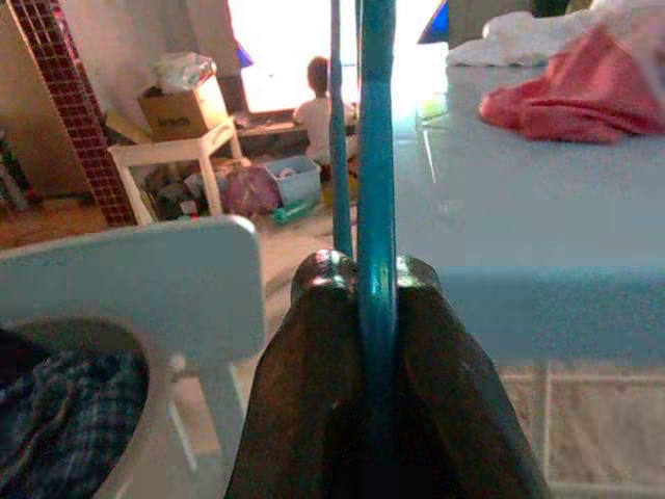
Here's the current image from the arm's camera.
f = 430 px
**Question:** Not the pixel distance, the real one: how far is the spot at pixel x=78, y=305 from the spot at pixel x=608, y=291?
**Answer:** Best guess: 49.9 centimetres.

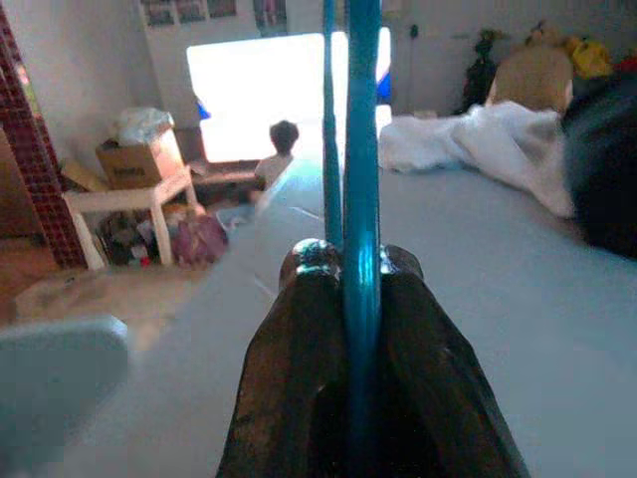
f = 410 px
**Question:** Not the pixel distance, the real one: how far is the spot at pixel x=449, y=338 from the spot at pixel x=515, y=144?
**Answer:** Best guess: 46.1 centimetres.

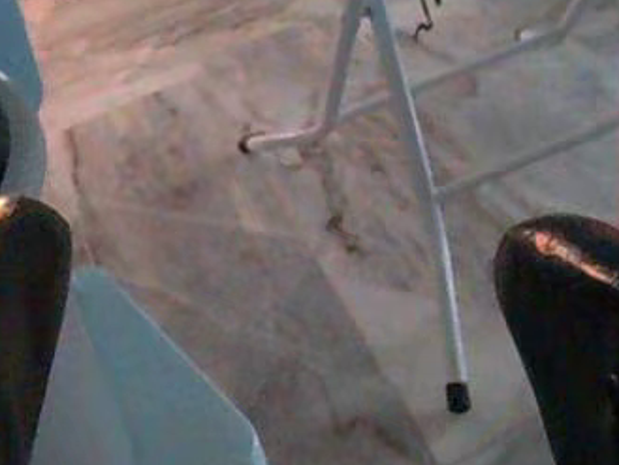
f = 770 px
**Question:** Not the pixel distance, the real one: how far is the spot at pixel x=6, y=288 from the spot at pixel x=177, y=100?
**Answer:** Best guess: 137.8 centimetres.

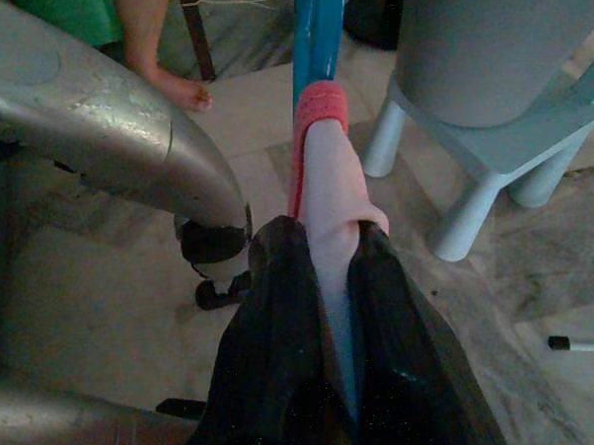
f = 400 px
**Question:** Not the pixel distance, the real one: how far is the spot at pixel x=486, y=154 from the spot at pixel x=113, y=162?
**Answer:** Best guess: 55.8 centimetres.

